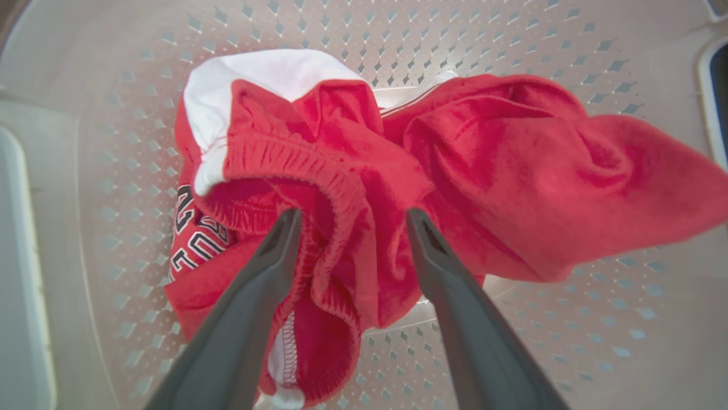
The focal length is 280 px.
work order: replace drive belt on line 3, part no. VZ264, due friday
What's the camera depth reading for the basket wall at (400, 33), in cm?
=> 16.2
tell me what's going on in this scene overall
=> a pale plastic basket with small holes in it is seen from above, with a crumpled pile of red and white fabric inside. some of the cloth has ribbed edges and there's dark lettering with a white outline on one part. two blurry grey gripper fingers reach in from the bottom of the view.
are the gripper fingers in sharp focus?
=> no, they're blurry
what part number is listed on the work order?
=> VZ264
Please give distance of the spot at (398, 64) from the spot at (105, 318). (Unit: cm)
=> 21.1
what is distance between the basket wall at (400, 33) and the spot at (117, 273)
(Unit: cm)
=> 19.2
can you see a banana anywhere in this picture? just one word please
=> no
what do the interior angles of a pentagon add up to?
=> they add up to 540 degrees.
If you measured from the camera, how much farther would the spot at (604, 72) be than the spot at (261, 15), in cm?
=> 2.1
